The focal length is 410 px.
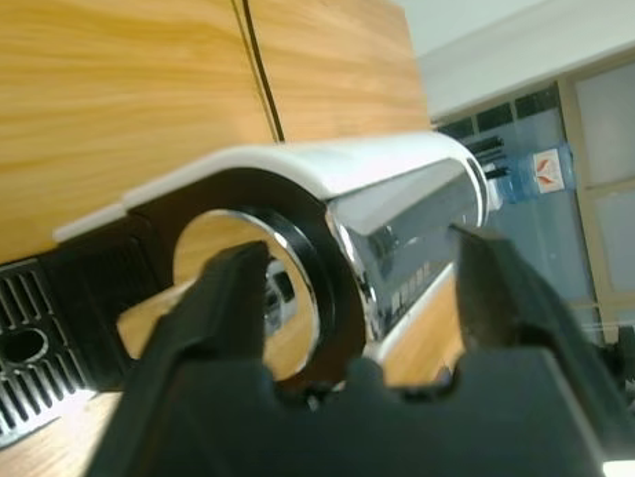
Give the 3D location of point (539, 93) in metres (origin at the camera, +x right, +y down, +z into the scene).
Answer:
(1.158, -0.758, 2.126)

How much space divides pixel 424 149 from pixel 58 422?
10.15 inches

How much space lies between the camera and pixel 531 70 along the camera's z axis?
1.973 metres

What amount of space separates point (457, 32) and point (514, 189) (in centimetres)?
85.4

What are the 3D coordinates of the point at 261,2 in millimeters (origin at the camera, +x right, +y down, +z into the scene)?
(-62, -264, 490)

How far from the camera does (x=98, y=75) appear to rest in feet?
1.016

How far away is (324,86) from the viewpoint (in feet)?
1.889

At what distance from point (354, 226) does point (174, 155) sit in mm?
259

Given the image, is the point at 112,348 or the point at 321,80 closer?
the point at 112,348

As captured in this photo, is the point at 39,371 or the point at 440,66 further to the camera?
the point at 440,66

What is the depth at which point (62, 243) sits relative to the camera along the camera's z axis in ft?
0.729

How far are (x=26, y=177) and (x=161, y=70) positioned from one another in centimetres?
14.9

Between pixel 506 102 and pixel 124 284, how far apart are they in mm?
2418

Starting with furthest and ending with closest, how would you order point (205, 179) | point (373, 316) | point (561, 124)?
1. point (561, 124)
2. point (205, 179)
3. point (373, 316)

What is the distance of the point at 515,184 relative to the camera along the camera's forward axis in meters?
2.202

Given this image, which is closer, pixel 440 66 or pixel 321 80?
pixel 321 80

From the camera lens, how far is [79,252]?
0.693 feet

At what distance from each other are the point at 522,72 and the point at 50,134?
2.203 meters

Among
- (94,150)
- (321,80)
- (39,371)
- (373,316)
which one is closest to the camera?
(373,316)

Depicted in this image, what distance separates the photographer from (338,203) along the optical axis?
131 millimetres

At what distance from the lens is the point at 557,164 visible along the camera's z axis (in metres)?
2.090

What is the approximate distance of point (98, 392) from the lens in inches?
9.22

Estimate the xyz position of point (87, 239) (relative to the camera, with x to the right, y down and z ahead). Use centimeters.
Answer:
(-11.1, 0.1, 20.7)
